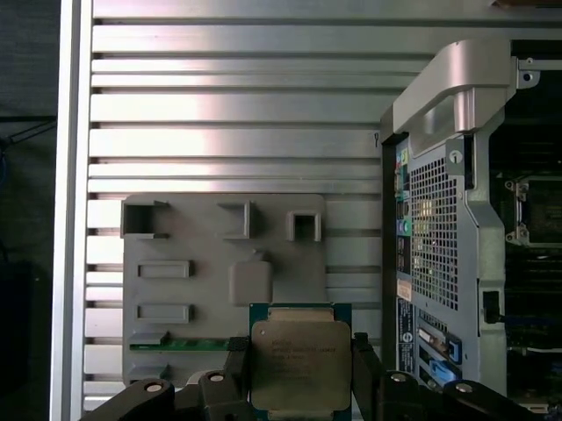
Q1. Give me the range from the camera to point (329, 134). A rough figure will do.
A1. 39 cm.

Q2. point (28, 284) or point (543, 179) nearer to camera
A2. Point (543, 179) is closer.

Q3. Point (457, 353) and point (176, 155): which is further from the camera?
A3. It's point (176, 155).

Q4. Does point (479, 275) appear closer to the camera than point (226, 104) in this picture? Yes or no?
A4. Yes

